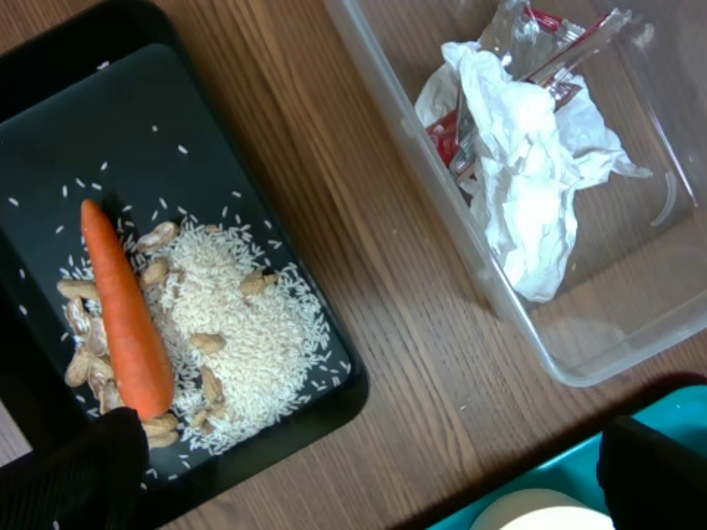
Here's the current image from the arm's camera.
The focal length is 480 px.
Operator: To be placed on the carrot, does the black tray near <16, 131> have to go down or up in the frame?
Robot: Down.
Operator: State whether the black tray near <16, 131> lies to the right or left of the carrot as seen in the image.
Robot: Left.
